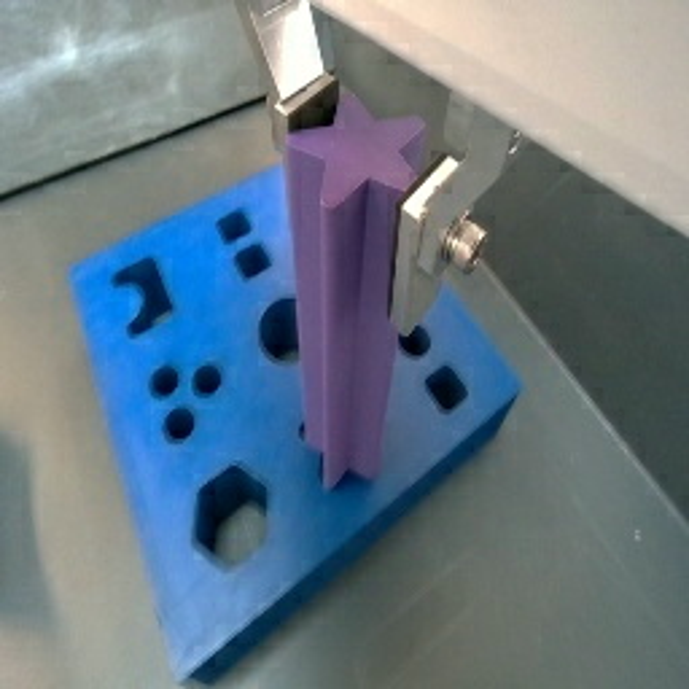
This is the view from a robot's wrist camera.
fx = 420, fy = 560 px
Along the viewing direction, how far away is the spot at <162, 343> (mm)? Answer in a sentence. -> Its depth is about 272 mm.
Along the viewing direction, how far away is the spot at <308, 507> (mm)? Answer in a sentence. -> Its depth is about 228 mm.
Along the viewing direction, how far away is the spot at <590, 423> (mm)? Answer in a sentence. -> Its depth is about 310 mm.
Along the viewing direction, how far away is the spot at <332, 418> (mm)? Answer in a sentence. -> Its depth is about 179 mm.
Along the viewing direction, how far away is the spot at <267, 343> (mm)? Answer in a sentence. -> Its depth is about 302 mm.
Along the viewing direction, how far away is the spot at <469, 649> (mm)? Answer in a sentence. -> Its depth is about 243 mm.
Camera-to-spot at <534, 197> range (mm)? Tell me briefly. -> Approximately 316 mm.
